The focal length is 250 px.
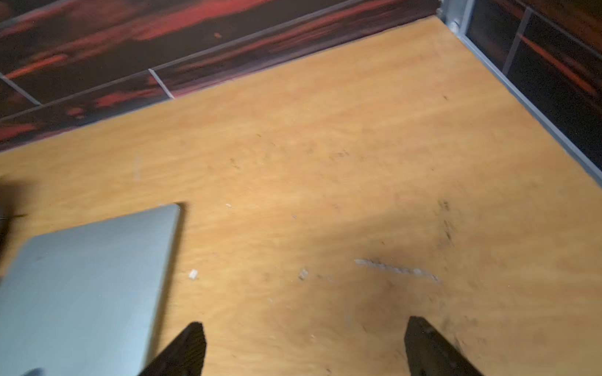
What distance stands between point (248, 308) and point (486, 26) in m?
0.485

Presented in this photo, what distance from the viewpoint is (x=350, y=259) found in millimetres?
219

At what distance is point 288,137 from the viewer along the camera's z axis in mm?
325

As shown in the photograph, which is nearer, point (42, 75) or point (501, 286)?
point (501, 286)

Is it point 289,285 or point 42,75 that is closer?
point 289,285

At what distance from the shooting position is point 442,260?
8.00 inches

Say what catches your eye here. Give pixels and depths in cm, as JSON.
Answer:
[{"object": "laptop", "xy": [70, 298], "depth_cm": 24.9}]

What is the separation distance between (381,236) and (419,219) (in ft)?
0.122

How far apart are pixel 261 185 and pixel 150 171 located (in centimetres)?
17.7

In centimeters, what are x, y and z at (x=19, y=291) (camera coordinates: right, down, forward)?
(-31.6, 10.8, 26.8)

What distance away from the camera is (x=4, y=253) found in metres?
0.311

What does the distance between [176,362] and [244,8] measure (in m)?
0.444

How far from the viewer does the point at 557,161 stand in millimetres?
233

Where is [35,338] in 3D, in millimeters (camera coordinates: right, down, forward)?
(-259, 137, 232)

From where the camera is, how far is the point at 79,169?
15.20 inches

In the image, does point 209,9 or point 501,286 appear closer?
point 501,286

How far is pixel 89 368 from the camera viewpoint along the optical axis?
0.677 feet

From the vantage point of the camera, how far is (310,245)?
23.4 centimetres
